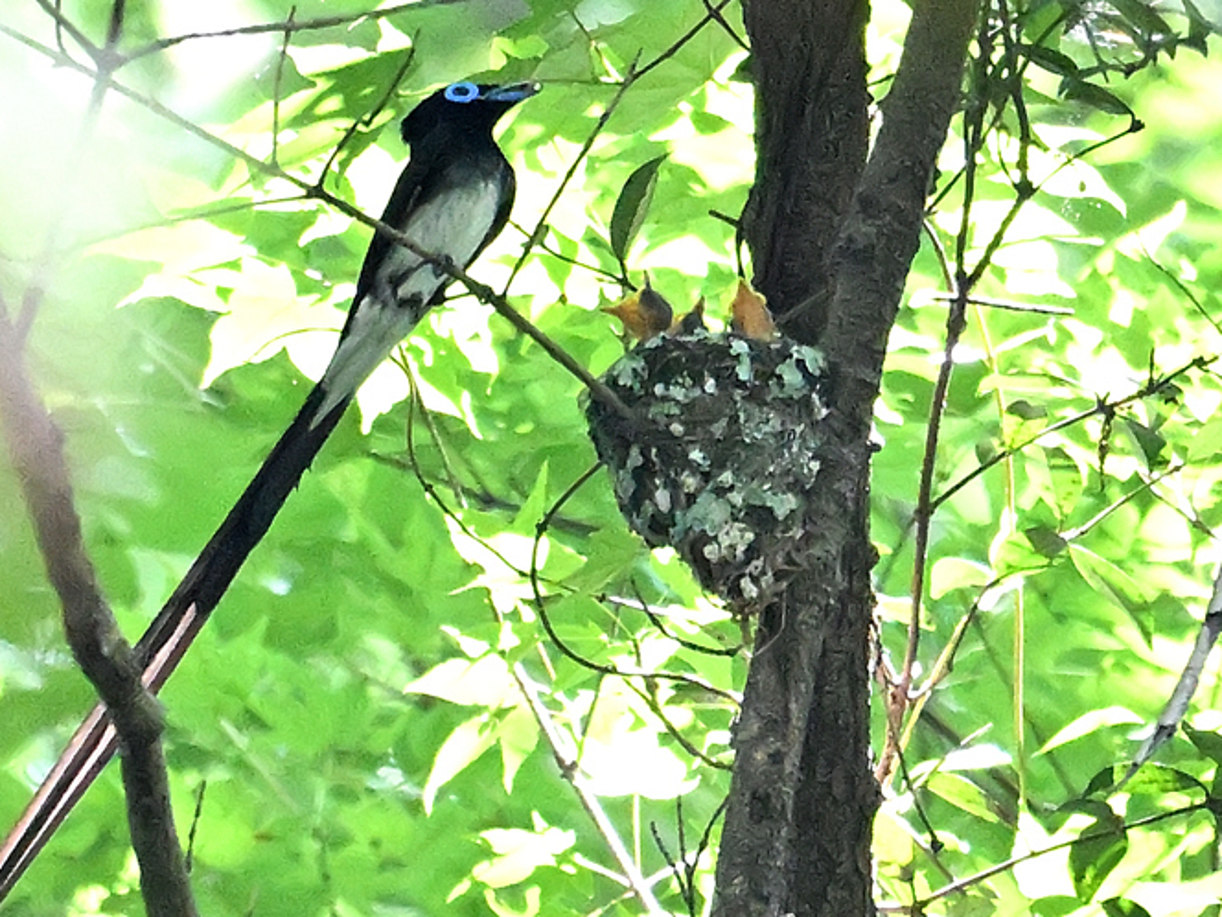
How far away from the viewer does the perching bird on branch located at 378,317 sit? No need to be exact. About 107 centimeters from the camera.
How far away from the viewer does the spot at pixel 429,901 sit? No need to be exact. About 114 centimeters from the camera.
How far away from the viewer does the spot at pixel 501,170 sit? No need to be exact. About 116 centimeters from the camera.
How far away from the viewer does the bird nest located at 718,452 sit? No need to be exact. About 88 centimeters from the camera.
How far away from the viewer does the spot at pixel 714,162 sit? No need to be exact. About 111 centimeters from the camera.
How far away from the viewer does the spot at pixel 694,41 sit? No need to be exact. About 103 centimeters from the camera.
